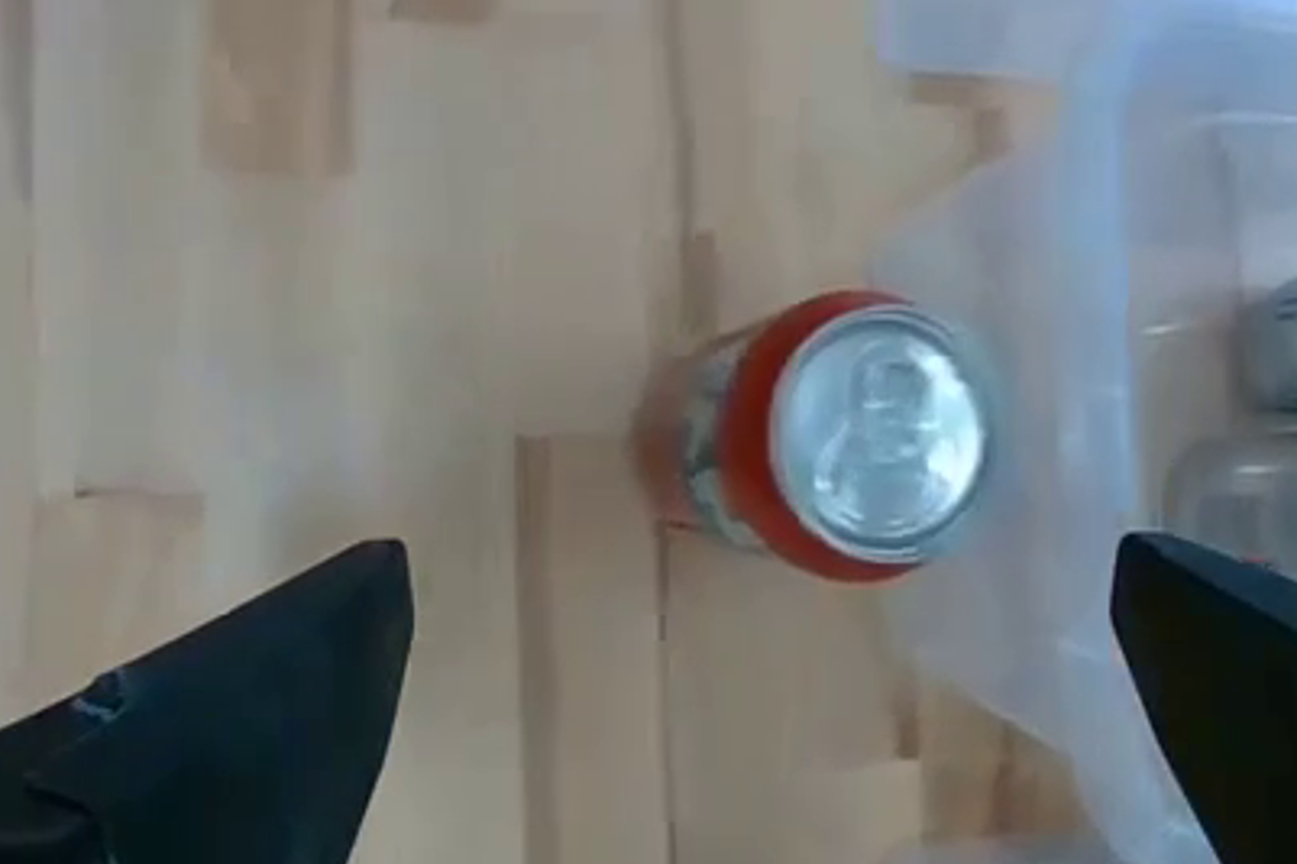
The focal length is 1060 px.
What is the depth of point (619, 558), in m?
0.329
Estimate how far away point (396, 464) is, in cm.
31.2
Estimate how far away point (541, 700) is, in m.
0.320
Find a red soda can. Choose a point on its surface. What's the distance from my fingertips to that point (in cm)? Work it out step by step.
Where the fingertips would meet: pixel (789, 597), depth ≈ 10.9 cm
Red soda can: pixel (813, 425), depth ≈ 21.8 cm
Ahead = object depth - fingertip depth = 21.8 - 10.9 = 10.9 cm
Right of the fingertips ≈ 1.6 cm
Down from the fingertips ≈ -1.7 cm
Total distance = √(ahead² + right² + down²) = √(10.9² + 1.6² + (-1.7)²) = 11.1 cm
